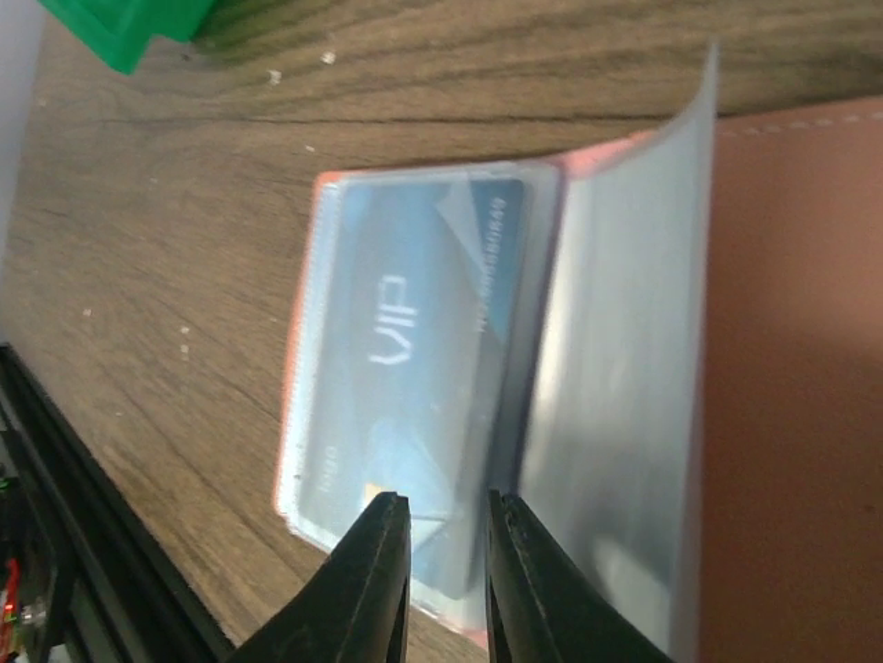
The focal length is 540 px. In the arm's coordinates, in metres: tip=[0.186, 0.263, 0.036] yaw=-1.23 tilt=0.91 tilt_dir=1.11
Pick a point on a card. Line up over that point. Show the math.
Card: pixel (415, 347)
Going straight down, the gripper lands at: (492, 516)
Error right in the picture: about -0.017 m
Error up in the picture: about 0.035 m
Picture right, in the arm's axes = (cos(yaw), sin(yaw)) = (cos(-1.23), sin(-1.23)) = (0.334, -0.942)
Picture up, in the arm's axes = (-sin(yaw), cos(yaw)) = (0.942, 0.334)
Move = error right * picture right + error up * picture up = -0.017 * (0.334, -0.942) + 0.035 * (0.942, 0.334) = (0.027, 0.028) m
Goal = tip + move = (0.186, 0.263) + (0.027, 0.028) = (0.213, 0.291) m
Distance to move = sqrt(0.027^2 + 0.028^2) = 0.039 m
Lined up to begin with (within 0.02 m)? 0.039 >= 0.02, so no
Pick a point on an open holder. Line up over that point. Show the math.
Open holder: pixel (794, 347)
Going straight down, the gripper lands at: (492, 516)
Error right in the picture: about 0.051 m
Error up in the picture: about 0.031 m
Picture right, in the arm's axes = (cos(yaw), sin(yaw)) = (cos(-1.23), sin(-1.23)) = (0.334, -0.942)
Picture up, in the arm's axes = (-sin(yaw), cos(yaw)) = (0.942, 0.334)
Move = error right * picture right + error up * picture up = 0.051 * (0.334, -0.942) + 0.031 * (0.942, 0.334) = (0.046, -0.038) m
Goal = tip + move = (0.186, 0.263) + (0.046, -0.038) = (0.232, 0.225) m
Distance to move = sqrt(0.046^2 + (-0.038)^2) = 0.060 m
Lined up to begin with (within 0.02 m)? 0.060 >= 0.02, so no
